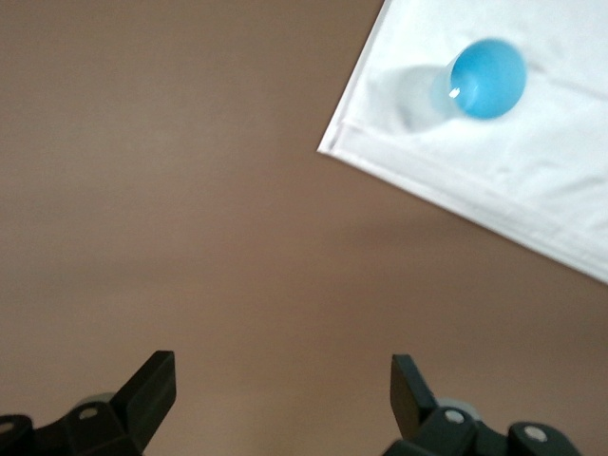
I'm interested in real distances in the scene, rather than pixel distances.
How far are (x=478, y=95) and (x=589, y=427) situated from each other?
0.515m

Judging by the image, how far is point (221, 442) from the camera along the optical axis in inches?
21.71

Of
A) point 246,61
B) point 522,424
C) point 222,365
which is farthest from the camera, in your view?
point 222,365

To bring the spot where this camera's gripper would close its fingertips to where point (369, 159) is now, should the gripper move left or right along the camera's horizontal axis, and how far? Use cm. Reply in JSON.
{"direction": "right", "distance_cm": 8.6}

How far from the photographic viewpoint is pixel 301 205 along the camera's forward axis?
46.7 cm

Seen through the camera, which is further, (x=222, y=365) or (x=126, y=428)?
(x=222, y=365)

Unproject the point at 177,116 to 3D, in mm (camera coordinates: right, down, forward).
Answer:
(-157, -140, 443)

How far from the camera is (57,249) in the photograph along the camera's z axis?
48.1 cm

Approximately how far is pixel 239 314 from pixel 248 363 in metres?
0.075

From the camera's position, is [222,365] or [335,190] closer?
[335,190]

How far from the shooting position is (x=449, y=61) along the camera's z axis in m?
0.425

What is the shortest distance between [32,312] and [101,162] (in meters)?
0.235

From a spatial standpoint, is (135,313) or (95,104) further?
(135,313)

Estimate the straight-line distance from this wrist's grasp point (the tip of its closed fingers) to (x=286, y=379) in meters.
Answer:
0.391

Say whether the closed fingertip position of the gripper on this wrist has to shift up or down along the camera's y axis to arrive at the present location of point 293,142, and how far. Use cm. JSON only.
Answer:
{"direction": "up", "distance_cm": 17.2}

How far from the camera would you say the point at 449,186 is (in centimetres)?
45.6

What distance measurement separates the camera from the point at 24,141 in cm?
44.9

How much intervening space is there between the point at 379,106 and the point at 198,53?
0.726 ft

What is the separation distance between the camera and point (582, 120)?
1.441 feet

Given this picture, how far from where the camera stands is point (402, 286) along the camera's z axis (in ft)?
1.613

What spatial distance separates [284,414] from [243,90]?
0.451 m

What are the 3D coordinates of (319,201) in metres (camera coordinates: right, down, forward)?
(0.016, -0.038, 0.466)

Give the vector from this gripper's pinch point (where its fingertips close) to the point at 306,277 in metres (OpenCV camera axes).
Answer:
(0.009, -0.001, 0.325)

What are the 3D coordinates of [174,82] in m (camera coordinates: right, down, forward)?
(-0.157, -0.178, 0.434)

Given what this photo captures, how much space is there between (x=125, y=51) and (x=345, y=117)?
268 mm

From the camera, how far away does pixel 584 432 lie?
0.546 m

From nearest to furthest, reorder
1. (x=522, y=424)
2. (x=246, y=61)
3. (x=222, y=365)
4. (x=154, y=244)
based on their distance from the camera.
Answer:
(x=522, y=424)
(x=246, y=61)
(x=154, y=244)
(x=222, y=365)
